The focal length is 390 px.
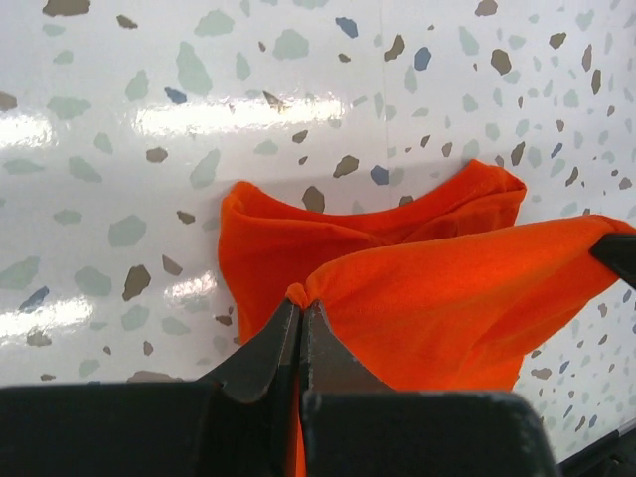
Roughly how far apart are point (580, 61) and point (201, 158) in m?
0.313

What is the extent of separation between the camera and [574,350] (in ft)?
1.271

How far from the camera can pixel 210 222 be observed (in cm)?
21.7

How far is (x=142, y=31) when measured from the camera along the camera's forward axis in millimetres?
186

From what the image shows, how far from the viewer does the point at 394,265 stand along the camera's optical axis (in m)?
0.176

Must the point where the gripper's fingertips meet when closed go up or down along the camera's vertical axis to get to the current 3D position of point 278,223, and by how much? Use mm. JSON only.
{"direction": "up", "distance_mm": 35}

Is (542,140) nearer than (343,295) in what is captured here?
No

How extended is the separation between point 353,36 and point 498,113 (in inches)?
5.11

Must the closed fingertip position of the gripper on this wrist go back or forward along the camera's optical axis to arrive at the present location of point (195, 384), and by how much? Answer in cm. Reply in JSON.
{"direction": "back", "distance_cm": 11.4}

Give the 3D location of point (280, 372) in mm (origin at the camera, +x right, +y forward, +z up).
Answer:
(-9, 79, -27)

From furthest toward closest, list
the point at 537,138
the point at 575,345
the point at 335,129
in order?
the point at 575,345
the point at 537,138
the point at 335,129

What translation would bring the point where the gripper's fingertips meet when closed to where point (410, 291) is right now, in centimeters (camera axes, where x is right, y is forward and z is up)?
(4.8, 3.2, 0.1)

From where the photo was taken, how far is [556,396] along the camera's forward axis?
389 millimetres

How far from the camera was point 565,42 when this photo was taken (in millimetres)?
303

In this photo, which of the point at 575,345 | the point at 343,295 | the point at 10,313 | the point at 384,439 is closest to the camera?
the point at 384,439

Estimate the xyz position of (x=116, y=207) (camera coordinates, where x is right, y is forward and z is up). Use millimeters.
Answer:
(-106, 196, 18)

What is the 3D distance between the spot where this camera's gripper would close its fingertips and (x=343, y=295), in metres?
0.023

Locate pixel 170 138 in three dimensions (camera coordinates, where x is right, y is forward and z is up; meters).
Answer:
(-0.080, 0.200, 0.054)

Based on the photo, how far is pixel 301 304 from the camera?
0.133m

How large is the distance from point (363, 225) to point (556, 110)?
19.9 cm

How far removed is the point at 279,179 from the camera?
0.749 ft

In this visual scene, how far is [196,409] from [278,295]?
19.2cm

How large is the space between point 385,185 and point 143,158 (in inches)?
5.78

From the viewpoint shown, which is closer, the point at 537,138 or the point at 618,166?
the point at 537,138

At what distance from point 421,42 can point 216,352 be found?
0.235 meters

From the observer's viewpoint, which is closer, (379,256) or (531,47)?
(379,256)

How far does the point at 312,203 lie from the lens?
240mm
